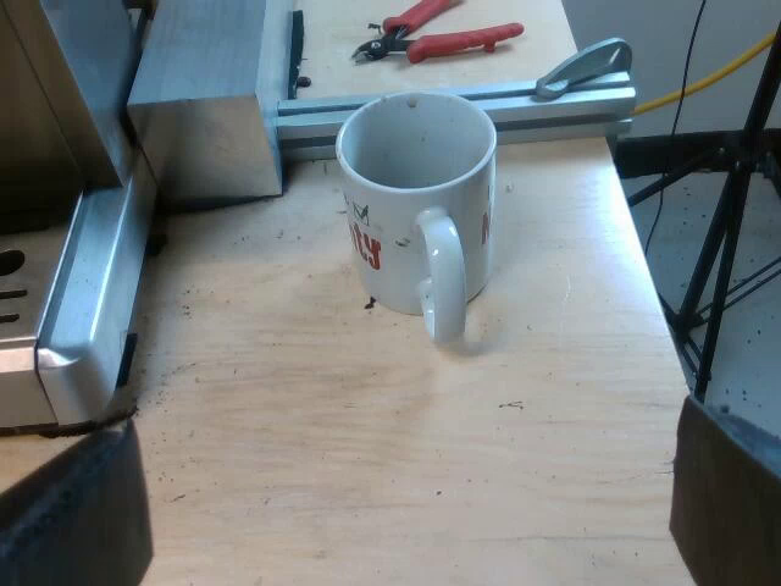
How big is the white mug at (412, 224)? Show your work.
Real span ≈ 12.3 cm
Opposite edges: (409, 313), (418, 93)
Apparent span = √((418 - 409)² + (313 - 93)²) = 220 px
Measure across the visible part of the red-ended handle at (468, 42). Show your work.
Real span ≈ 9.2 cm
Opposite edges: (406, 51), (519, 35)
Apparent span = √((519 - 406)² + (51 - 35)²) = 114 px
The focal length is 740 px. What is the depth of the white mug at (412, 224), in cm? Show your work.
Depth = focal length × real span / apparent span = 740 × 12.3 / 220 = 41.4 cm
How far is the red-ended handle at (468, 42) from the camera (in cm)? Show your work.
Depth = focal length × real span / apparent span = 740 × 9.2 / 114 = 59.7 cm
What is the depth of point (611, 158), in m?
0.51
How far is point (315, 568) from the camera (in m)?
0.34
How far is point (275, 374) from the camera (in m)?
0.41
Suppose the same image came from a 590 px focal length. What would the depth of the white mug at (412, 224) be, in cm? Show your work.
Depth = focal length × real span / apparent span = 590 × 12.3 / 220 = 33.0 cm
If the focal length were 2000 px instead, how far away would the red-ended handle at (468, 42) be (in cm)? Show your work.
Depth = focal length × real span / apparent span = 2000 × 9.2 / 114 = 161.4 cm
